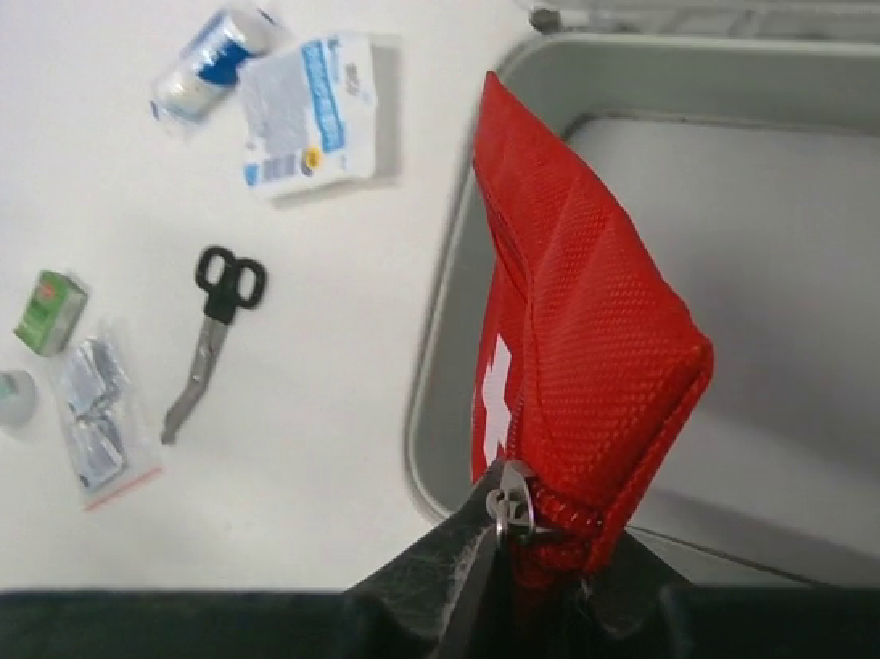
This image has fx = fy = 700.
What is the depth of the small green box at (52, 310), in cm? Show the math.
Real size ≈ 6.2 cm
Edges: (35, 350), (67, 277)
Apparent size = sqrt((67 - 35)^2 + (350 - 277)^2) = 80 px
Depth = focal length * real size / apparent size = 700 * 6.2 / 80 = 54.2 cm
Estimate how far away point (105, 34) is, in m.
0.536
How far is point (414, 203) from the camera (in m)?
0.416
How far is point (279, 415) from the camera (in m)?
0.451
